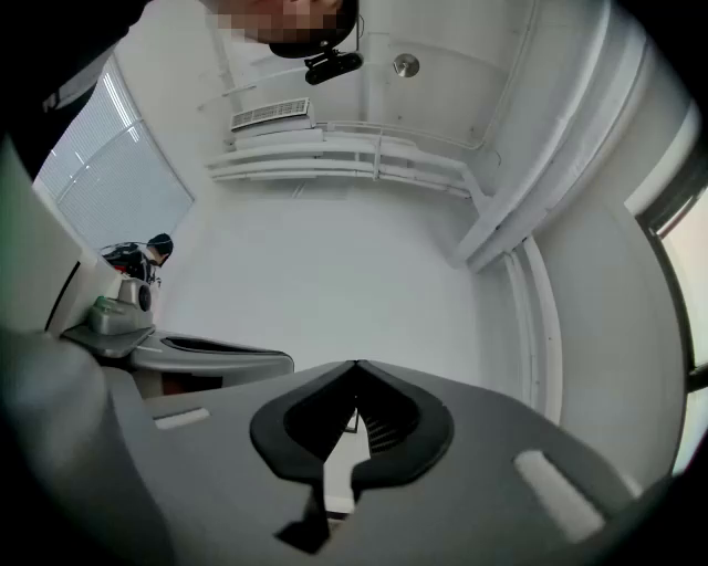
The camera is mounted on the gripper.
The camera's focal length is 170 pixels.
Q1. How far does point column 343, row 255 lie from the point of view of this shot, in m? Use a full sentence.
A1. Measured from the camera, point column 343, row 255 is 1.32 m away.

Q2. Checking: how far is point column 502, row 329 from my camera right now, in m? Use a full sentence.
A2. From the viewpoint of this photo, point column 502, row 329 is 1.04 m away.

Q3. Give the depth of point column 410, row 160 relative to the camera. [m] Use a full sentence.
A3. The z-distance from the camera to point column 410, row 160 is 1.37 m.

Q4. Would point column 371, row 291 be more than 3 m from the camera in this shot? (Y/N)
A4. N

Q5. I want to know how far point column 259, row 188 is from the camera. [m] Use a full sentence.
A5. The depth at point column 259, row 188 is 1.76 m.

